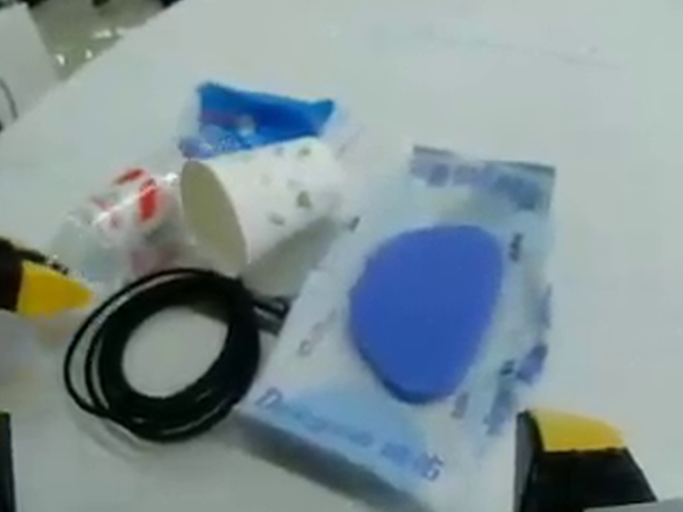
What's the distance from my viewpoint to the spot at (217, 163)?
About 8.9 inches from the camera.
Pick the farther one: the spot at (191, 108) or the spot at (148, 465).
It would be the spot at (191, 108).
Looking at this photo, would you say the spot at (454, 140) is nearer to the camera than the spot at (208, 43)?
yep
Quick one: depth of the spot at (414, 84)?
It's roughly 15.6 inches from the lens.
